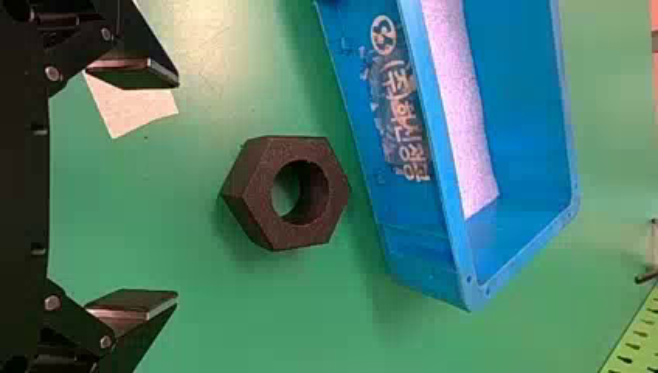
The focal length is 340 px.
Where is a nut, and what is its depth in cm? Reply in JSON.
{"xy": [256, 174], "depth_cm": 23.8}
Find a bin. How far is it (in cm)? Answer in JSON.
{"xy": [435, 140], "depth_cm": 25.6}
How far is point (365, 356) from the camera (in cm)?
36.7
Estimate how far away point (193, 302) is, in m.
0.267
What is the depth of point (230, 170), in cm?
27.7
